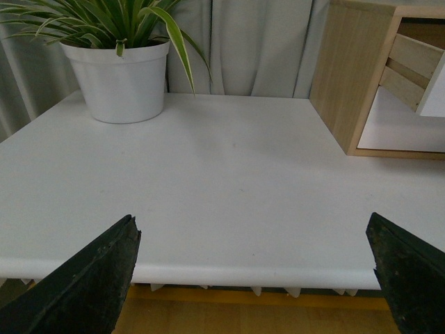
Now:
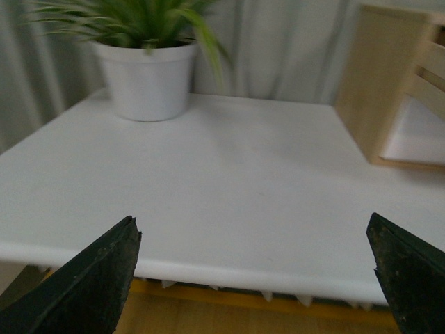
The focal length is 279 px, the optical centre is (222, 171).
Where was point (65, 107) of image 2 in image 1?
[37, 113]
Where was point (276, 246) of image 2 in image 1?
[262, 241]
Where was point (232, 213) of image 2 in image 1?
[216, 212]
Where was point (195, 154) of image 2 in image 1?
[175, 154]
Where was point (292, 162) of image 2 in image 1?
[272, 157]
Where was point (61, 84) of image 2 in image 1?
[30, 89]
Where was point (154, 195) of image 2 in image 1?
[136, 198]
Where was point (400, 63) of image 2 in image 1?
[369, 55]
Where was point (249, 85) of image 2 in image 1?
[226, 82]
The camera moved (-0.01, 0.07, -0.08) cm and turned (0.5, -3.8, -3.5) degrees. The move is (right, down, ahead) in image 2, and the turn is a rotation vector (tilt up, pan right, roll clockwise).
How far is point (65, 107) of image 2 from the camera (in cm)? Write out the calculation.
Same point in image 1: (37, 113)
Lens distortion: small
With the camera's turn undone = (37, 113) rotated by (-0.5, 3.8, 3.5) degrees = (66, 108)
Parallax in x = 66 - 65 = 1 px, too small to triangulate
Depth by eye ~ 63.1 cm
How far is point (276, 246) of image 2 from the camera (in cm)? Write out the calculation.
Same point in image 1: (262, 241)
Lens distortion: small
With the camera's turn undone = (262, 241) rotated by (-0.5, 3.8, 3.5) degrees = (277, 247)
Parallax in x = 277 - 276 = 1 px, too small to triangulate
Depth by eye ~ 29.1 cm
